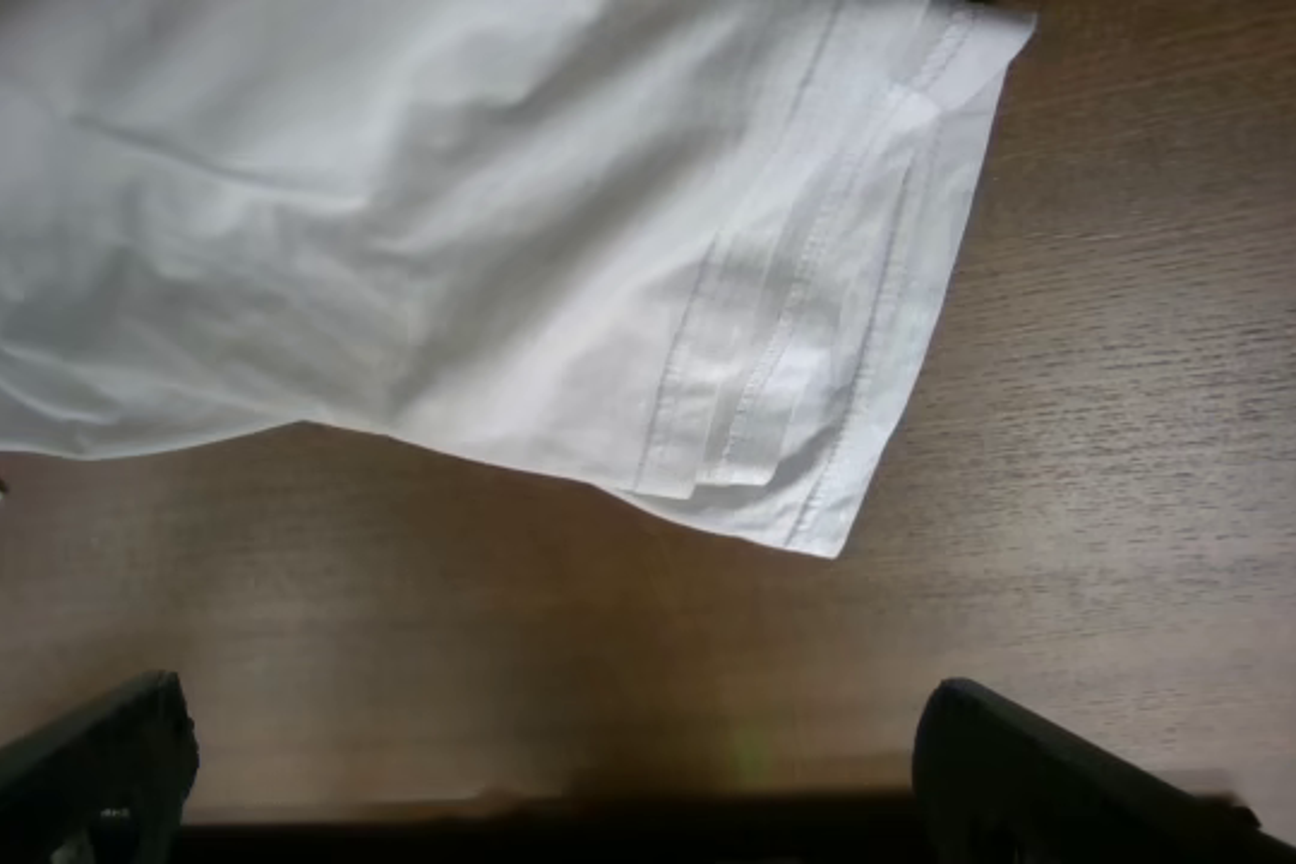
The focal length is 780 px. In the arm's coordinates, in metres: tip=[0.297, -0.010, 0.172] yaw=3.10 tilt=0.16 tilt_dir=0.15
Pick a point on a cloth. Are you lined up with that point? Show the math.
Cloth: pixel (543, 236)
Going straight down, the gripper lands at: (647, 292)
Gap right in the image ~ -0.035 m
Gap up in the image ~ 0.017 m
Image right, in the arm's axes = (cos(yaw), sin(yaw)) = (cos(3.10), sin(3.10)) = (-0.999, 0.042)
Image up, in the arm's axes = (-sin(yaw), cos(yaw)) = (-0.042, -0.999)
Move = gap right * image right + gap up * image up = -0.035 * (-0.999, 0.042) + 0.017 * (-0.042, -0.999) = (0.034, -0.018) m
Goal = tip + move = (0.297, -0.010) + (0.034, -0.018) = (0.331, -0.028) m
Distance to move = sqrt(0.034**2 + (-0.018)**2) = 0.038 m
Lined up (within 0.02 m)? 0.038 >= 0.02, so no
